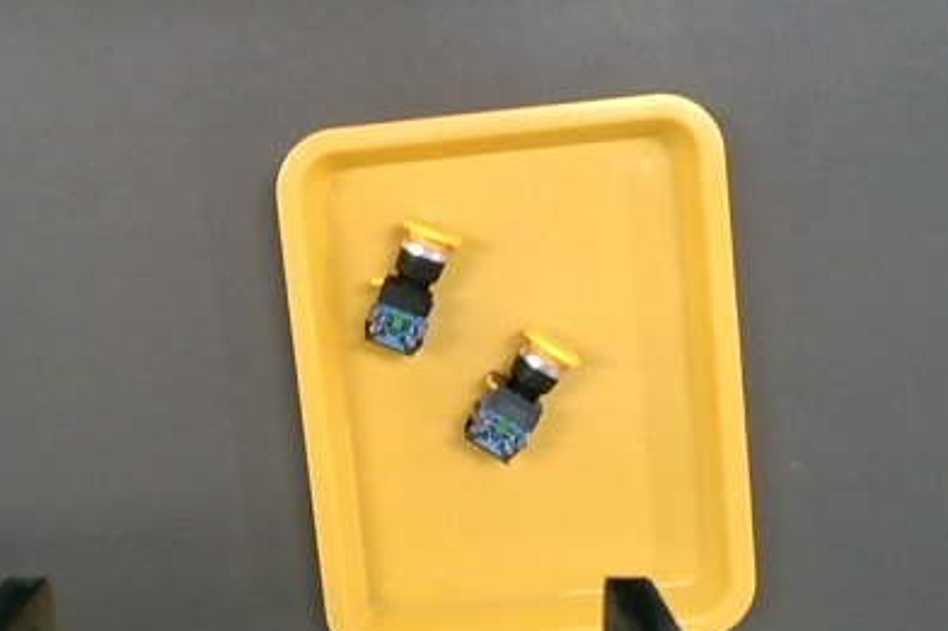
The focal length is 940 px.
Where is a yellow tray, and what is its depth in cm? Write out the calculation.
Location: (588, 206)
Endpoints: (302, 402), (737, 360)
Size in pixels = √((737 - 302)² + (402 - 360)²) = 437 px
Physical size ≈ 26.5 cm
Distance from the camera = focal length · physical size / size in pixels = 940 · 26.5 / 437 = 57.0 cm
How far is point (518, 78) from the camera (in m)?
0.58
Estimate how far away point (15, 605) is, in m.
0.14
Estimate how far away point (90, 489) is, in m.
0.62
